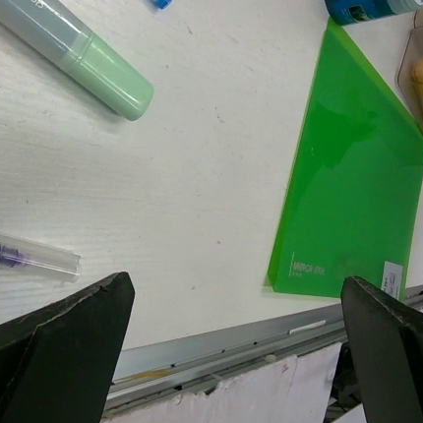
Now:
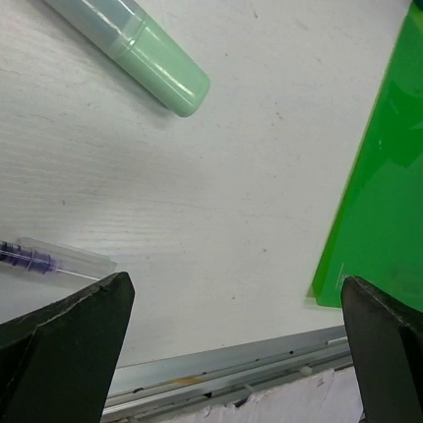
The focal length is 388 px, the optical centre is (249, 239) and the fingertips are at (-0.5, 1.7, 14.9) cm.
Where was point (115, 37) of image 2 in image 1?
[65, 52]
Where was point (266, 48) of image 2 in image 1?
[202, 60]
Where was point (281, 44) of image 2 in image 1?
[216, 56]
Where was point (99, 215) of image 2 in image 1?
[61, 213]
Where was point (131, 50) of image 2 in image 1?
[80, 63]
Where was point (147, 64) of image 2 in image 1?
[96, 75]
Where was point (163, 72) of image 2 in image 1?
[111, 82]
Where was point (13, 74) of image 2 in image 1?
out of view
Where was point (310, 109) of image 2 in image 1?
[248, 113]
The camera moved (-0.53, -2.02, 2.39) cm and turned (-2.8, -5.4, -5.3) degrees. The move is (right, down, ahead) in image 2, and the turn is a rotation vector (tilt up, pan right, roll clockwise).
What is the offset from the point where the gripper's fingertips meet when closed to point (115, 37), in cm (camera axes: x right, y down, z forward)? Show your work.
Same point in image 1: (65, 52)
Lens distortion: too large to triangulate
Depth by eye ≈ 15.1 cm
Right of the camera ≈ -5.3 cm
Down from the camera ≈ -8.0 cm
From the fingertips = (right, down, depth) - fingertips = (-5.3, -8.0, 15.1) - (-0.5, 1.7, 14.9) = (-4.8, -9.7, 0.2) cm
If I closed now, would that point be between the fingertips? no
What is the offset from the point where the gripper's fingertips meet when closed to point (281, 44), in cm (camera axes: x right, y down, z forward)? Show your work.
Same point in image 1: (216, 56)
Lens distortion: small, but the shift is too small to rely on once the turn is undone
Depth by eye ≈ 22.3 cm
Right of the camera = (x - centre x) × depth / focal length = (281 - 249) × 22.3 / 388 = 1.8 cm
Down from the camera = (y - centre y) × depth / focal length = (44 - 239) × 22.3 / 388 = -11.2 cm
From the fingertips = (right, down, depth) - fingertips = (1.8, -11.2, 22.3) - (-0.5, 1.7, 14.9) = (2.3, -12.9, 7.4) cm
If I closed now, would that point be between the fingertips? no
